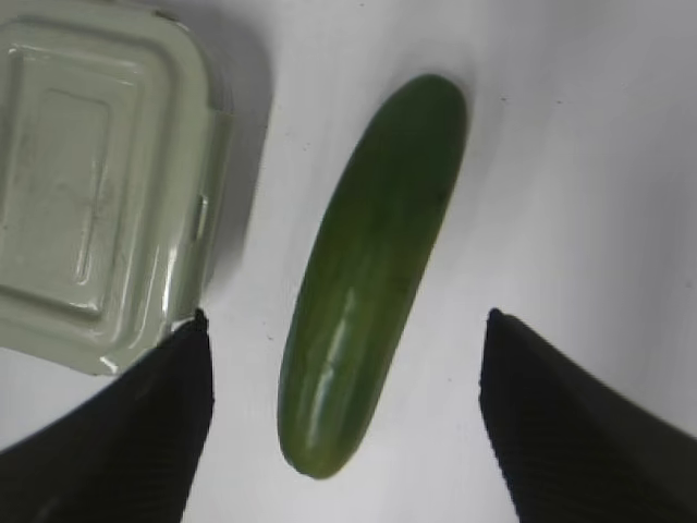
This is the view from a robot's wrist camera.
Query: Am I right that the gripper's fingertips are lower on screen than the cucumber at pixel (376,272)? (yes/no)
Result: Yes.
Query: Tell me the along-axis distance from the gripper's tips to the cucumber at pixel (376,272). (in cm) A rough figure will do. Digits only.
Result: 9
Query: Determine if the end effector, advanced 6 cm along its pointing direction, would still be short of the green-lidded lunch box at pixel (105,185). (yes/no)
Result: Yes.
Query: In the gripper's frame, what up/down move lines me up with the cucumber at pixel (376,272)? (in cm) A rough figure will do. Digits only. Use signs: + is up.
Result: -3
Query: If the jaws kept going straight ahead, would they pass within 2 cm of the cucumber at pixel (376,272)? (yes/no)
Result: No.
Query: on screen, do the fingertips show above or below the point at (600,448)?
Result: Above.
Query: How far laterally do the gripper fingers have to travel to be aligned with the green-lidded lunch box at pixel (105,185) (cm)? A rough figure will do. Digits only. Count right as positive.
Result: -10
